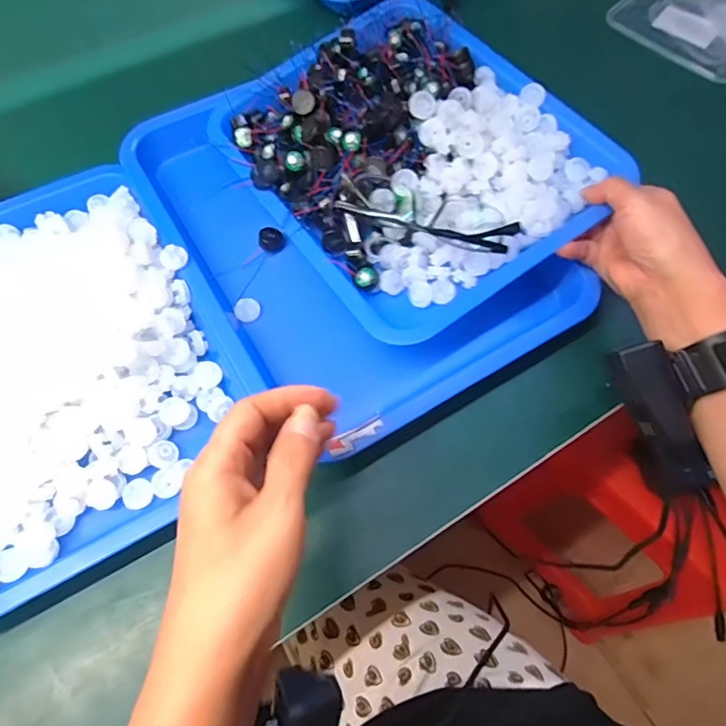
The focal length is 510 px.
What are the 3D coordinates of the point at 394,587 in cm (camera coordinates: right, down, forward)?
(3.3, 22.9, 52.2)

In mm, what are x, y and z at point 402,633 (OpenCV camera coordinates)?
(37, 254, 479)

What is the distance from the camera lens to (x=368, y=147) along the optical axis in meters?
0.422

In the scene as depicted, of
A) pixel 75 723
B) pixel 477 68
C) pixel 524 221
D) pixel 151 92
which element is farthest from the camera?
pixel 151 92

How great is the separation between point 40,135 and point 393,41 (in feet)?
1.293

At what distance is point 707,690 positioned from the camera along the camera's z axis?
0.898 meters

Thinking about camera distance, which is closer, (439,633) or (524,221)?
(524,221)

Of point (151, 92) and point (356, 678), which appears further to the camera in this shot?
point (151, 92)

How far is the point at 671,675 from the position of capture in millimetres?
919

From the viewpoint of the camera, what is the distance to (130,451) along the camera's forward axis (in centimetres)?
36.7

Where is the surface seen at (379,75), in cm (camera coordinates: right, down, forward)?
(1.5, -25.6, 45.4)

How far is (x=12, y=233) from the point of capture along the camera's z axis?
444 mm

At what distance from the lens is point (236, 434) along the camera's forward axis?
0.239 metres

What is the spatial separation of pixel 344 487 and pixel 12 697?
24.7 centimetres

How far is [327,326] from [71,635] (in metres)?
0.284

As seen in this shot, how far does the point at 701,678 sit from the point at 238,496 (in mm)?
1063

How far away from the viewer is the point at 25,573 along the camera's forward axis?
0.343 meters

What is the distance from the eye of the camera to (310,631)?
520mm

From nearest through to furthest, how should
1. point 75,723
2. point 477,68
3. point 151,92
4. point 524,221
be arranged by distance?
1. point 75,723
2. point 524,221
3. point 477,68
4. point 151,92

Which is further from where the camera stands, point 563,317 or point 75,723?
point 563,317

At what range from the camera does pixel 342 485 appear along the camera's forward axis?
403mm

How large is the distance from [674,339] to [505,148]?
199 mm

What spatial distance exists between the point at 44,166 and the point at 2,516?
0.408 metres
